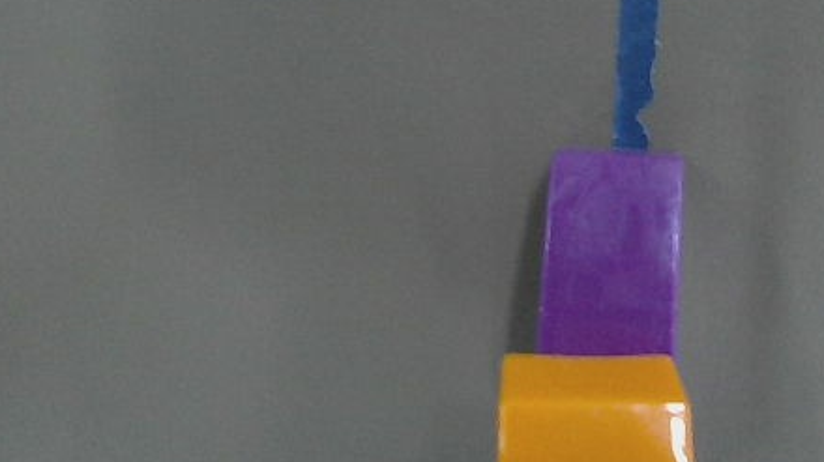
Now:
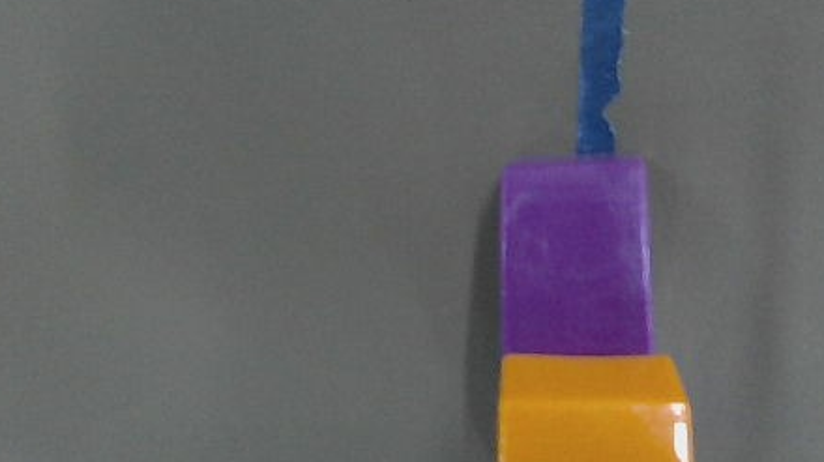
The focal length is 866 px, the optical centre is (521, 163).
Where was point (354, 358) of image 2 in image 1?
[409, 338]
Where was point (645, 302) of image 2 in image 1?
[674, 286]
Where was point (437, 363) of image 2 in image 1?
[484, 344]
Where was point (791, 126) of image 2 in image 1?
[810, 129]
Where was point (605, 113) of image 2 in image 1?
[639, 117]
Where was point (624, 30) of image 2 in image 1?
[657, 41]
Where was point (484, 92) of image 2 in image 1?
[529, 97]
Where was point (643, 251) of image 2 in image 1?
[673, 241]
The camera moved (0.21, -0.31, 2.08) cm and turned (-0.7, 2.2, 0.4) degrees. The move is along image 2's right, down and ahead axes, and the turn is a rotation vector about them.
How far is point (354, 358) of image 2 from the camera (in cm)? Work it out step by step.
In image 1: (409, 338)
Lens distortion: small
Without the rotation = (409, 338) rotated by (0.7, -2.2, -0.4) degrees = (377, 329)
Parallax in y = 329 - 358 = -29 px
Pixels from centre = 329 - 163 = 166 px
Depth = (focal length × move down - pixels from centre × move ahead) / parallax = (866 × (-0.31) - 166 × 2.08) / (-29) = (-268.46 - 345.28) / (-29) = -613.74 / (-29) = 21.2 cm
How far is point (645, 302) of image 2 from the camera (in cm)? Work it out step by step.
In image 1: (674, 286)
Lens distortion: small
Without the rotation = (674, 286) rotated by (0.7, -2.2, -0.4) degrees = (641, 274)
Parallax in y = 274 - 302 = -28 px
Pixels from centre = 274 - 163 = 111 px
Depth = (focal length × move down - pixels from centre × move ahead) / parallax = (866 × (-0.31) - 111 × 2.08) / (-28) = (-268.46 - 230.88) / (-28) = -499.34 / (-28) = 17.8 cm
